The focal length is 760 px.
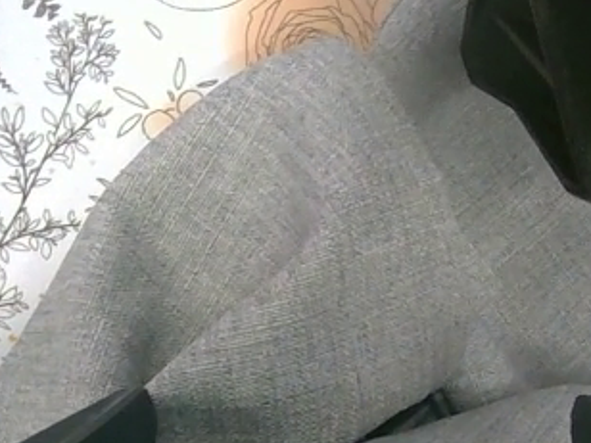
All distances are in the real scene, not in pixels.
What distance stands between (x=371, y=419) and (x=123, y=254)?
0.075 metres

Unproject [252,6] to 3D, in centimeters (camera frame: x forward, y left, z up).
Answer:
(21.7, 1.1, 5.8)

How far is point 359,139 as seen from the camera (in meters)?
0.193

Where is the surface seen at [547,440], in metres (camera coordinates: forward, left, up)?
(0.191, -0.068, -0.058)

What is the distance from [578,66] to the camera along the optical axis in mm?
131

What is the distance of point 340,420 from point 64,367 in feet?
0.218

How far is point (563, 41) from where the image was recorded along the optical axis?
128 millimetres

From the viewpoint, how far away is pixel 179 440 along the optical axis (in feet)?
0.543

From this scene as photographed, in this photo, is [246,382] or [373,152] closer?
[246,382]

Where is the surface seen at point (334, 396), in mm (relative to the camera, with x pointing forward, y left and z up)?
(179, -10, -42)

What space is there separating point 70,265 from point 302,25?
91 mm

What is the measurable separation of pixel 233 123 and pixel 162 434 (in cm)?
8.1

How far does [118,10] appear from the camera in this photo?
21.3 centimetres

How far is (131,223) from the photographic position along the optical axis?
0.651 feet

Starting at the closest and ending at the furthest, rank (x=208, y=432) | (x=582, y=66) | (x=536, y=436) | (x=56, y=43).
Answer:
(x=582, y=66)
(x=208, y=432)
(x=536, y=436)
(x=56, y=43)

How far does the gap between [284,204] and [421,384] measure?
60mm

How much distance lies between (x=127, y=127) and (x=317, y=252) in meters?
0.068

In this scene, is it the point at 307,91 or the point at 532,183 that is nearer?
the point at 307,91

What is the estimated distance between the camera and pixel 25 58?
0.694ft

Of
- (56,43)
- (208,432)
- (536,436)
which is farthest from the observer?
(56,43)

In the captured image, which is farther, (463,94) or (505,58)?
(463,94)

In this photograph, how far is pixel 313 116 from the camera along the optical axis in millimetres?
196

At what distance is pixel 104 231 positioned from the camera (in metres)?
0.197
